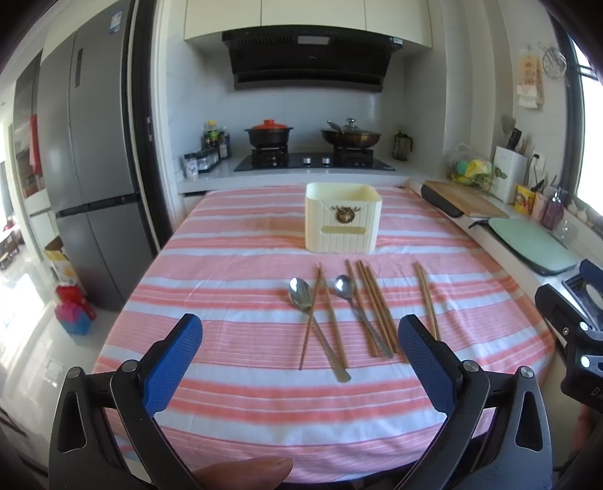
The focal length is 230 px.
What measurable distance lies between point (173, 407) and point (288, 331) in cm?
20.4

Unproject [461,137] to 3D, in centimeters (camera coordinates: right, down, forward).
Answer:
(84.0, -58.1, 88.5)

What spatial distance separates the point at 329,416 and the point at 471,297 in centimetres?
36.1

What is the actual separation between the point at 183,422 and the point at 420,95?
5.272ft

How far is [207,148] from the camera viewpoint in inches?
45.51

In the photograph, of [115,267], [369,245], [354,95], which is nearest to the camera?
[369,245]

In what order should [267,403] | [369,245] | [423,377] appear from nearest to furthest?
[423,377], [267,403], [369,245]

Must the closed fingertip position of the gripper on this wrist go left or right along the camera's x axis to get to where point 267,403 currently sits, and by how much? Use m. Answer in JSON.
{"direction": "left", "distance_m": 0.039}

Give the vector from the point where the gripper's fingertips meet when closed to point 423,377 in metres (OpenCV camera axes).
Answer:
(0.052, 0.019, -0.054)

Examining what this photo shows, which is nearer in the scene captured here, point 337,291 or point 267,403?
point 267,403

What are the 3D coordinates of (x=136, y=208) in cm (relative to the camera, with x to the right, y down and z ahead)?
(-74.1, -18.8, 85.9)

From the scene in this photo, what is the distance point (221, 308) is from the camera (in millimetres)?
376

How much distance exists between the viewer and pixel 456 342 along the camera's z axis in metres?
0.291

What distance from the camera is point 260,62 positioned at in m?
0.950

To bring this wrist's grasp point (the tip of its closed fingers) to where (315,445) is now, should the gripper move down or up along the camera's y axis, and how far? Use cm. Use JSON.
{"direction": "down", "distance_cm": 18.0}

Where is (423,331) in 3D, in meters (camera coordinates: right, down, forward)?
(0.055, 0.036, 0.088)

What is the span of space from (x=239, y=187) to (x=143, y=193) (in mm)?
435

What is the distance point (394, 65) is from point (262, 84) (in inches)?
34.71

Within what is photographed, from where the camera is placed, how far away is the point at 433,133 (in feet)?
3.198

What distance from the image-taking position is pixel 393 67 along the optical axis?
1.090 meters

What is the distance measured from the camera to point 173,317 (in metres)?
0.348

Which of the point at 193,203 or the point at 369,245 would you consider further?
the point at 193,203

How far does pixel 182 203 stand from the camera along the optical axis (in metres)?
0.940

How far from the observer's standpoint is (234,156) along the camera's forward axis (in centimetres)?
131.7

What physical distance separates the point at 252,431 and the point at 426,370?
0.749 feet

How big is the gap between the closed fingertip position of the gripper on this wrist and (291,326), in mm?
231

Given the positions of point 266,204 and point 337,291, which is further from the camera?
point 266,204
